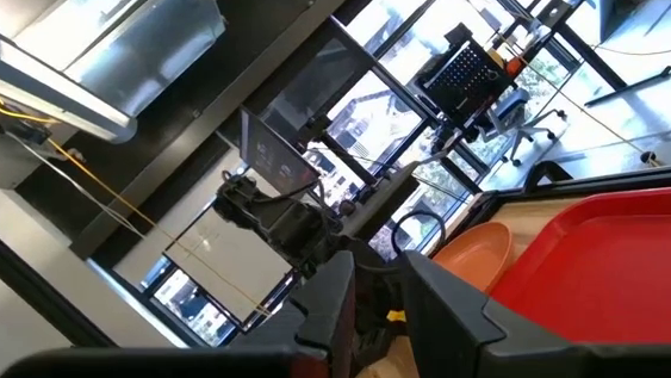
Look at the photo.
1. Give the 3D distance separating the spot at pixel 85,185 and the spot at pixel 339,283. Measure in centimeters.
337 cm
2. What's the depth to the spot at pixel 161,159? Measure in centimeters.
298 cm
3. the depth at the spot at pixel 99,144? Measure in centimeters.
293 cm
4. Distance from camera: which is greater, the spot at pixel 124,109 or the spot at pixel 85,185?
The spot at pixel 85,185
5. Distance from camera to the spot at pixel 224,299: does it exceed 700 cm?
No
